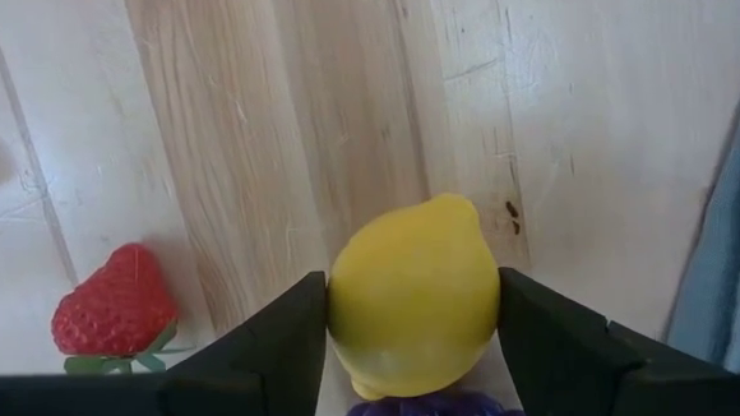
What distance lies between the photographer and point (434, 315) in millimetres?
90

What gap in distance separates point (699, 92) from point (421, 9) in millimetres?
78

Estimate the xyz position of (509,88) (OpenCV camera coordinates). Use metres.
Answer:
(0.039, -0.033, 0.115)

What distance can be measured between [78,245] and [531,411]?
0.144m

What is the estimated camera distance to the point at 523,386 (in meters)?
0.087

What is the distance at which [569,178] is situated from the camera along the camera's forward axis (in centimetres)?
11.8

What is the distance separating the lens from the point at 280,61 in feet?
0.394

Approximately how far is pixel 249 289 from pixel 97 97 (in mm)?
75

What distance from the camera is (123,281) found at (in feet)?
0.392

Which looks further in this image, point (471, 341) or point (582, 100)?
point (582, 100)

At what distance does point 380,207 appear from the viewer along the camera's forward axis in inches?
4.91

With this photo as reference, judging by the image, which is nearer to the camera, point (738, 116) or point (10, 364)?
point (738, 116)

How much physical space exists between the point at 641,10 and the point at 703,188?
5.2 cm

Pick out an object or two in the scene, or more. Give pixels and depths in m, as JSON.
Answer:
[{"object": "small yellow lemon", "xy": [414, 295], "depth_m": 0.090}, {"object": "strawberry", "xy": [114, 306], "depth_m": 0.114}]

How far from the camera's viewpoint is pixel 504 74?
0.115 meters

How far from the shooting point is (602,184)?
117 mm

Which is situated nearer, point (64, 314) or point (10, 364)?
point (64, 314)

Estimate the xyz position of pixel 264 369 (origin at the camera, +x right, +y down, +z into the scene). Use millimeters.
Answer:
(-16, 24, 61)
